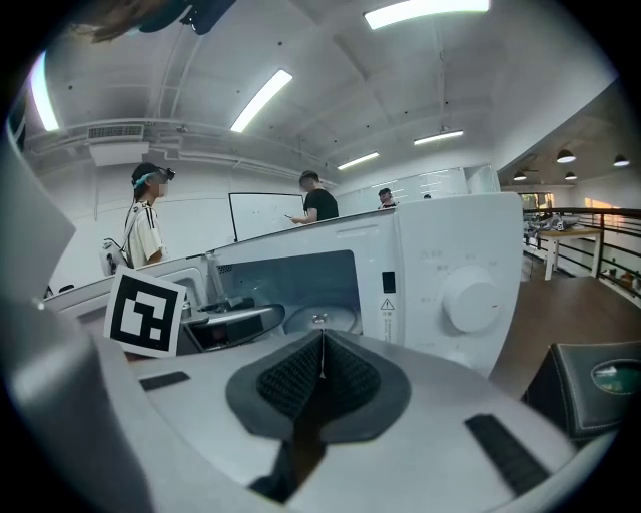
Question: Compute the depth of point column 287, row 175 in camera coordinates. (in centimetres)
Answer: 398.7 cm

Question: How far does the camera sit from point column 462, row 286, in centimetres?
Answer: 8.4 cm

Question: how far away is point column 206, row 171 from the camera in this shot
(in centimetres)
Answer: 243.5 cm

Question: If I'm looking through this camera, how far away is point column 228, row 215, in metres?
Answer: 2.910 m

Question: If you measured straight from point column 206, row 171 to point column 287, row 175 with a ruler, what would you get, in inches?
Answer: 85.1 in

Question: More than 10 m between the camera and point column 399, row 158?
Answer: no

